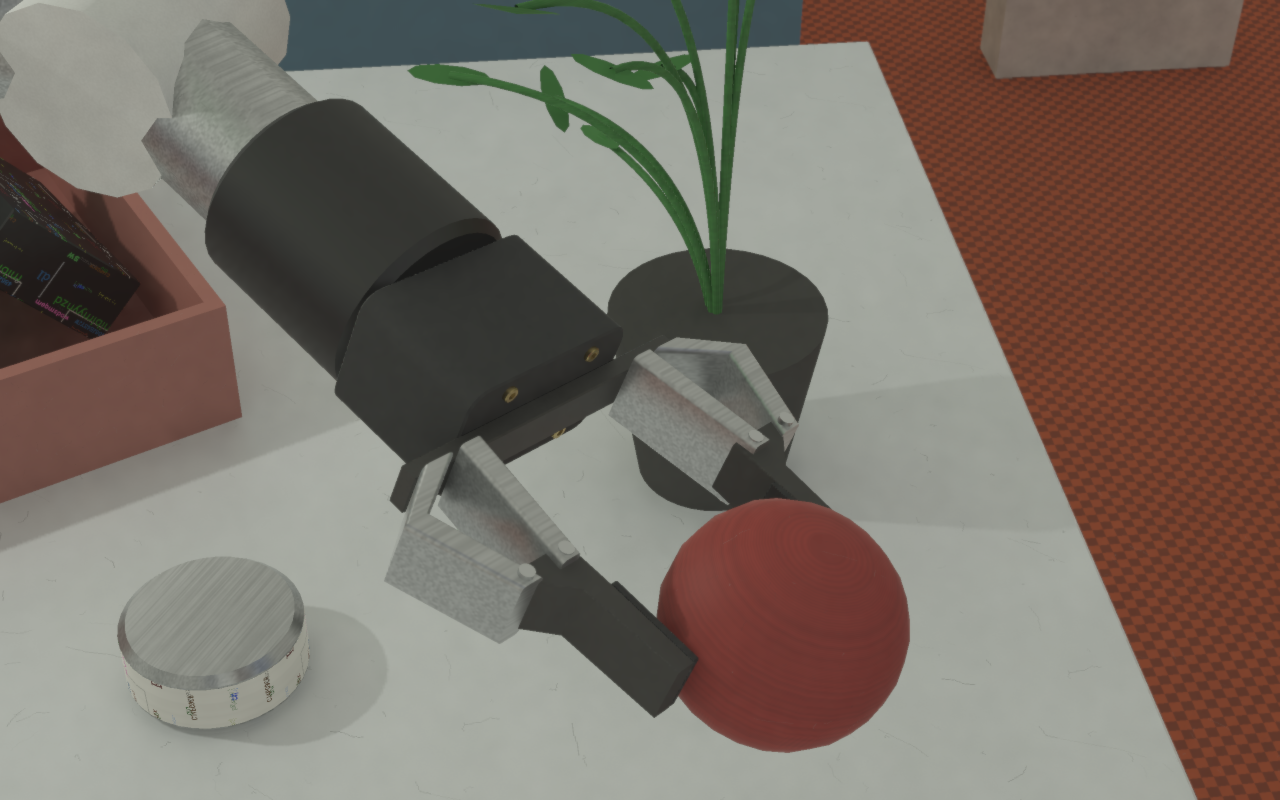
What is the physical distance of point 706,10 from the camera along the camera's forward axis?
168.3 centimetres

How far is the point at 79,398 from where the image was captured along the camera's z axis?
40.01 inches

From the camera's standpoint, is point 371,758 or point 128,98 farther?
point 371,758

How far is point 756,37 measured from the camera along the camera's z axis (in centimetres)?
170.6

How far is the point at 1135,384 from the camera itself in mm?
2221

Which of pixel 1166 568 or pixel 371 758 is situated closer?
pixel 371 758

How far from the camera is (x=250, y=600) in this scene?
0.924 m

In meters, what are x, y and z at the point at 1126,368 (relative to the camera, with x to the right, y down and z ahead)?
(0.547, -0.035, 2.244)

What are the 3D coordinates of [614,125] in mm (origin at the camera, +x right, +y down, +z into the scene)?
(-12, -132, 961)

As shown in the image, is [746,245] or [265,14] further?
[746,245]

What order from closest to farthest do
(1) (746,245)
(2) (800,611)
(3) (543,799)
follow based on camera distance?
1. (2) (800,611)
2. (3) (543,799)
3. (1) (746,245)

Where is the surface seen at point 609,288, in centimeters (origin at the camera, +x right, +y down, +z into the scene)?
(-1.8, -6.6, 117.8)

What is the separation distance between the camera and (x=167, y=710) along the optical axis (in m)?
0.899

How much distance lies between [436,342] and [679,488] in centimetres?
48.7

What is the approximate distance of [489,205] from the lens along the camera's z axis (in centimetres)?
124.5

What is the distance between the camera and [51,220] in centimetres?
108.4

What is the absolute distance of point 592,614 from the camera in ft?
1.682

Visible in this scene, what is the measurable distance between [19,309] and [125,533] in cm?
20.9

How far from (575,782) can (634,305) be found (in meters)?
0.245

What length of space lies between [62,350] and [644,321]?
0.293m

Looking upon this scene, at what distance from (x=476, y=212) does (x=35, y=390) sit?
49.6 cm

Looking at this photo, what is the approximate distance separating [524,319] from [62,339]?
63.8 cm

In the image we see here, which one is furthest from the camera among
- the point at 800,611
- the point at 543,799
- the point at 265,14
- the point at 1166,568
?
the point at 1166,568
